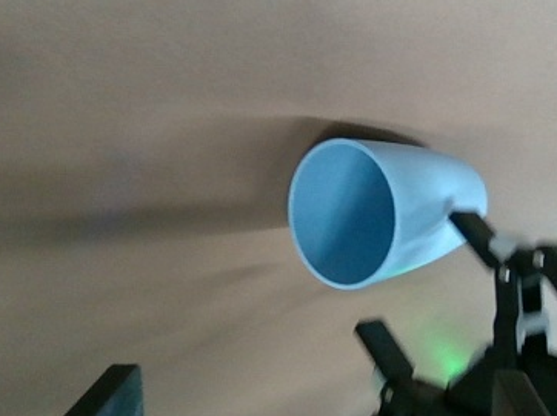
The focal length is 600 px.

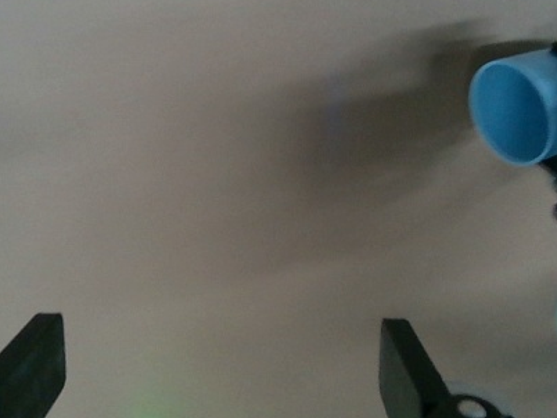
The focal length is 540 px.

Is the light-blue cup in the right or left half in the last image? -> right
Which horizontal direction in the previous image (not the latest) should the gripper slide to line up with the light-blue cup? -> right
